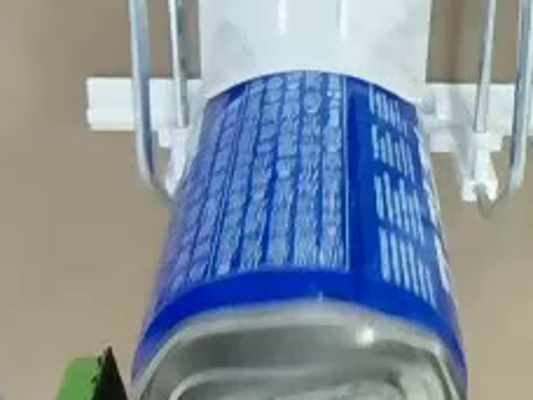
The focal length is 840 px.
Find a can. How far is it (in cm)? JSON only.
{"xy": [300, 375], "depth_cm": 11.4}
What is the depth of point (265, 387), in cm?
11.4
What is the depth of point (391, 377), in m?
0.11
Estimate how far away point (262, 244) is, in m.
0.12
